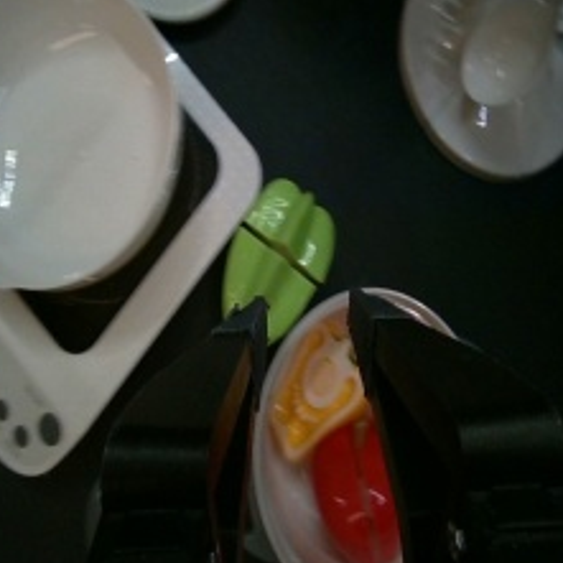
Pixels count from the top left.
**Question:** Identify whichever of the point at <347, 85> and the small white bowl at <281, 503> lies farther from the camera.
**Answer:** point at <347, 85>

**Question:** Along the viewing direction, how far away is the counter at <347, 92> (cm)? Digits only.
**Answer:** 26.6

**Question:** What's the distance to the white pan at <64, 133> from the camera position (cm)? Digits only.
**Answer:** 23.1

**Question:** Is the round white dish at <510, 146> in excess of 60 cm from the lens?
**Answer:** No.

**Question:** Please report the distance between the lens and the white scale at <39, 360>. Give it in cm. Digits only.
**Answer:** 22.0

